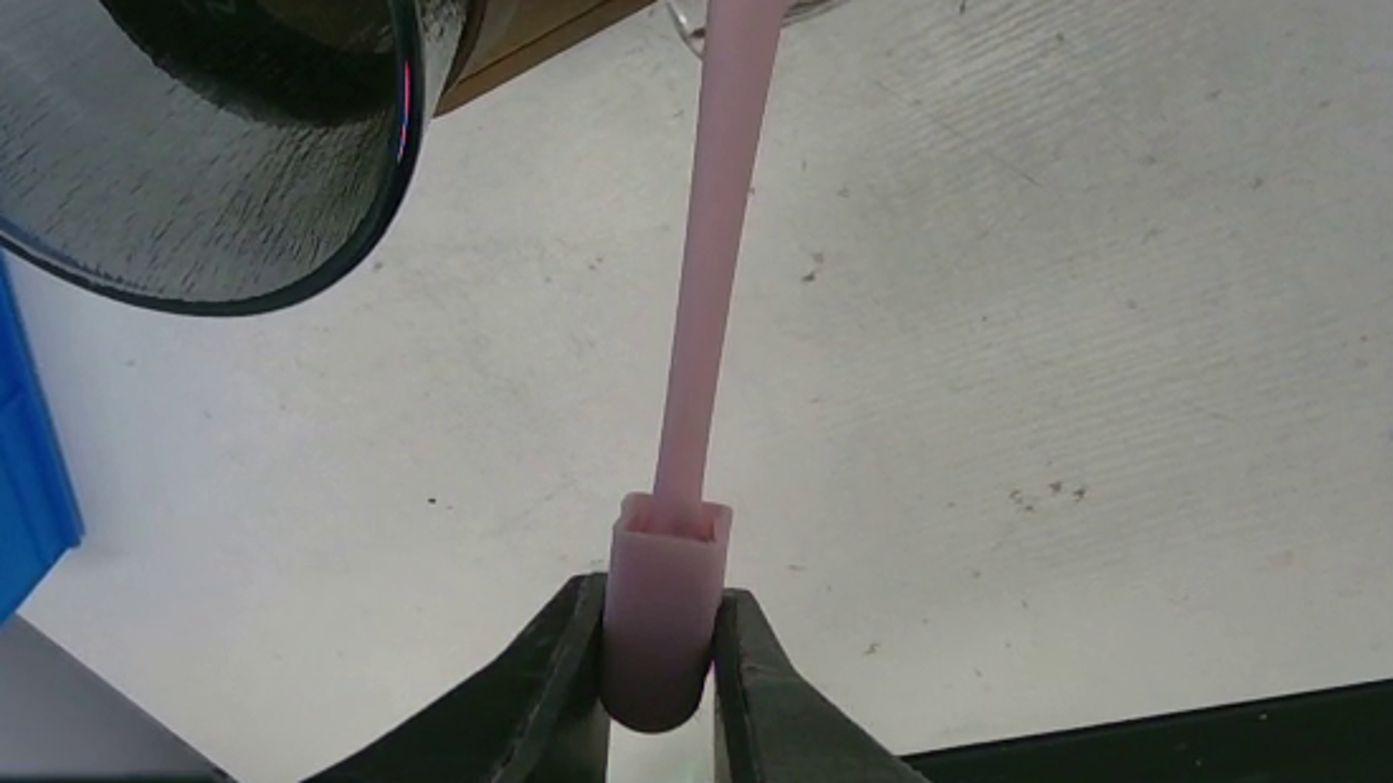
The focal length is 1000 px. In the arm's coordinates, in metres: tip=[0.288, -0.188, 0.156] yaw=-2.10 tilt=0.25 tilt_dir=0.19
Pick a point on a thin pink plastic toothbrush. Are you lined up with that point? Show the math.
Thin pink plastic toothbrush: at (667, 553)
Spot straight below the gripper: (775, 204)
Offset right in the picture ≈ 0.005 m (measured in the arm's xy plane; from this camera angle, the point appears left of the landing spot)
Offset up in the picture ≈ 0.027 m (measured in the arm's xy plane; from this camera angle, the point appears below the landing spot)
Picture right, in the arm's axes = (cos(yaw), sin(yaw)) = (cos(-2.10), sin(-2.10)) = (-0.505, -0.863)
Picture up, in the arm's axes = (-sin(yaw), cos(yaw)) = (0.863, -0.505)
Move = offset right × picture right + offset up × picture up = 0.005 × (-0.505, -0.863) + 0.027 × (0.863, -0.505) = (0.021, -0.018) m
Target = tip + move = (0.288, -0.188) + (0.021, -0.018) = (0.309, -0.206) m
Distance to move = √(0.021² + (-0.018)²) = 0.028 m
Lined up (within 0.02 m)? 0.028 ≥ 0.02, so no
